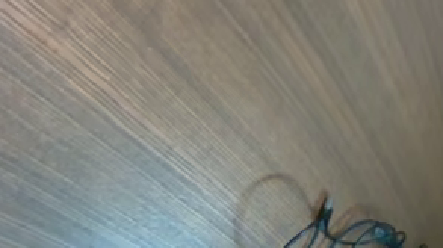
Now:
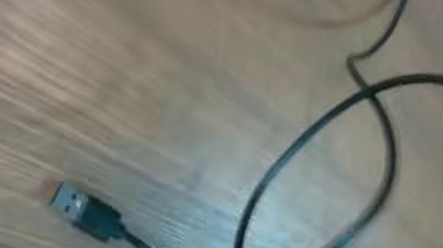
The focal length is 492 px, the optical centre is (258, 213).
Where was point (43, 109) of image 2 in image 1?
[79, 84]
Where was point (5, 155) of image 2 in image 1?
[50, 111]
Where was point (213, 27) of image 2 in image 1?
[194, 47]
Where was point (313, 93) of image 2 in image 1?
[254, 102]
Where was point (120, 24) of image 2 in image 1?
[135, 36]
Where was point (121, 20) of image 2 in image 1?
[137, 33]
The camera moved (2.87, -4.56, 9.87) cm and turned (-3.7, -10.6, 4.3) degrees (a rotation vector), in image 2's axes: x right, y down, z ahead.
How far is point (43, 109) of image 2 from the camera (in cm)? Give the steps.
Match in image 1: (79, 84)
Lens distortion: small
With the camera's turn undone = (79, 84) rotated by (3.7, 10.6, -4.3) degrees = (164, 67)
Shift in x = 164 - 43 = 121 px
Pixels from centre = 164 - 258 = -94 px
Depth = (focal length * move right - pixels from centre * move ahead) / shift = (492 * 2.87 - (-94) * 9.87) / 121 = (1412.04 - (-927.78)) / 121 = 2339.82 / 121 = 19.3 cm
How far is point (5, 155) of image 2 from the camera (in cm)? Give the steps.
Match in image 1: (50, 111)
Lens distortion: small
With the camera's turn undone = (50, 111) rotated by (3.7, 10.6, -4.3) degrees = (141, 96)
Shift in x = 141 - 5 = 136 px
Pixels from centre = 141 - 258 = -117 px
Depth = (focal length * move right - pixels from centre * move ahead) / shift = (492 * 2.87 - (-117) * 9.87) / 136 = (1412.04 - (-1154.79)) / 136 = 2566.83 / 136 = 18.9 cm
